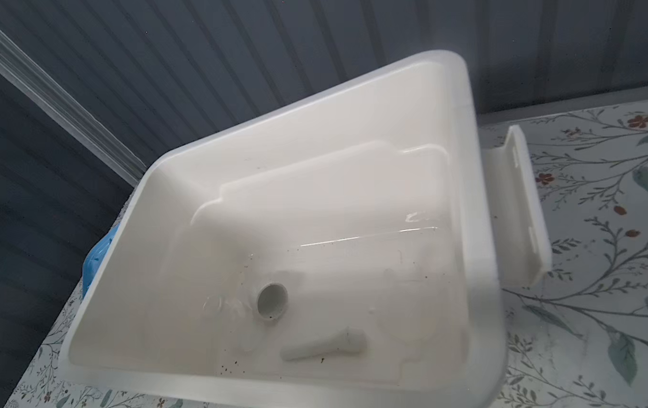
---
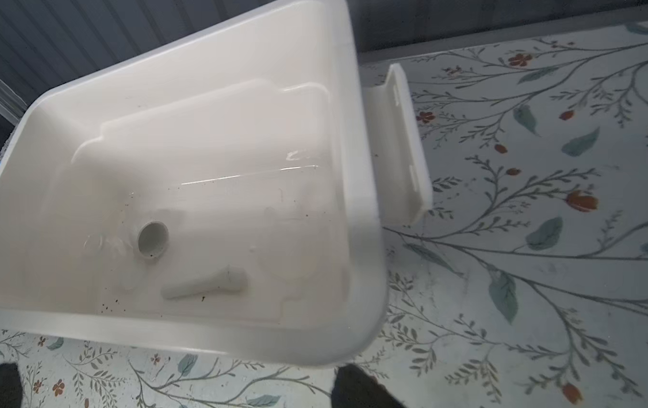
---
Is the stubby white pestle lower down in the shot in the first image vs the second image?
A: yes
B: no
A
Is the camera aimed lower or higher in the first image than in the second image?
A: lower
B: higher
B
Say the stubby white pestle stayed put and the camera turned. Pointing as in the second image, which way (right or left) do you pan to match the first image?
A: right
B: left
B
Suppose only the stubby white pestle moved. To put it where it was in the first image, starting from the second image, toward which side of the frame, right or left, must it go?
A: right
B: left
A
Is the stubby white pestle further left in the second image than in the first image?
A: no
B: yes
B
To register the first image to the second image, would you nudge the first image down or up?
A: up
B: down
A
